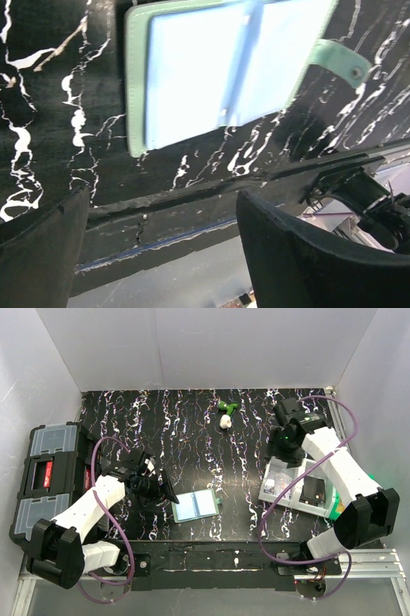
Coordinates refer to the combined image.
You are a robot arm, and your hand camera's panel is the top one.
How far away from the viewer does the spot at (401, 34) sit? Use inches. 12.5 in
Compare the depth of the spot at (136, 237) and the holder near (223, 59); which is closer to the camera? the holder near (223, 59)
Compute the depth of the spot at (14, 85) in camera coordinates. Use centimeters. 13.7 cm
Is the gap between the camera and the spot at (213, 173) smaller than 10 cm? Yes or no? no
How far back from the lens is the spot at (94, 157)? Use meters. 0.199 m
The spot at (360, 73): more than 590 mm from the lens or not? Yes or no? no
